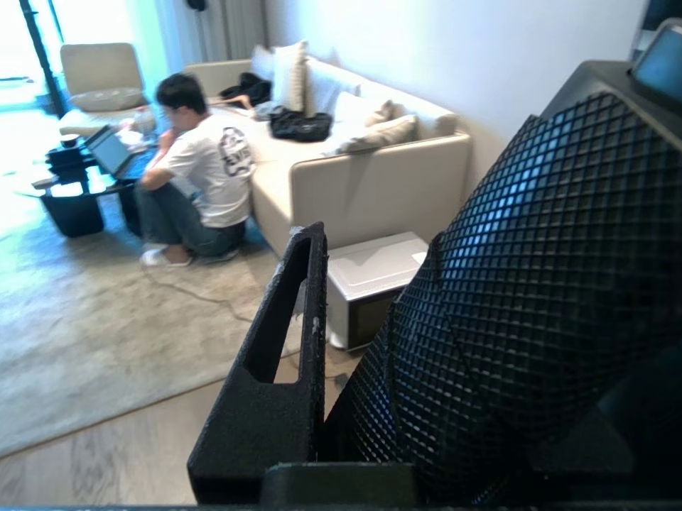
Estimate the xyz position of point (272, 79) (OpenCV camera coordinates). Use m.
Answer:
(-0.500, -1.282, 3.309)

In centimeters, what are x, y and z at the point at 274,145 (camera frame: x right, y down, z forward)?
(-38.0, -62.6, 259.9)

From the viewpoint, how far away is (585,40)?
1.431 metres

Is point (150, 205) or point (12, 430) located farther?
point (150, 205)

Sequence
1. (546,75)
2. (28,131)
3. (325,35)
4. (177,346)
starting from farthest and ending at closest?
(28,131) > (325,35) > (177,346) > (546,75)

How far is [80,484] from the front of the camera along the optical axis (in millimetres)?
1431

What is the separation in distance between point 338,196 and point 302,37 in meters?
2.012

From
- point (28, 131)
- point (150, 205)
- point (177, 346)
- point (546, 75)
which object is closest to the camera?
point (546, 75)

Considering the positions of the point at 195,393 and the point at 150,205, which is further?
the point at 150,205

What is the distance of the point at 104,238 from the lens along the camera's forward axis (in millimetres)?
2746

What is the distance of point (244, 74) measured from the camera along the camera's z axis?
353.8 centimetres

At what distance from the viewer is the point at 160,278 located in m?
2.378

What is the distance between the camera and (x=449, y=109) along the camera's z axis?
6.845 feet

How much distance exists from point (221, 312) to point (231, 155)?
2.479 feet

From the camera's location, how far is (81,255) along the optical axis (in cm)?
258.7

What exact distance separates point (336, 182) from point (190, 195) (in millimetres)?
831

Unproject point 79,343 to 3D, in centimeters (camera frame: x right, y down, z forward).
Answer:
(-114.9, 38.8, 197.6)

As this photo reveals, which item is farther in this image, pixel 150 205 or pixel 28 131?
pixel 28 131

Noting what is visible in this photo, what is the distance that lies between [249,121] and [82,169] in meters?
1.052

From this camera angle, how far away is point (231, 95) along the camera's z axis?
336.7cm

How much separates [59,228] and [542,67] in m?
2.645

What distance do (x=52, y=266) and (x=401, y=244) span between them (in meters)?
1.931

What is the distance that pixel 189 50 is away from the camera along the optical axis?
377.6cm
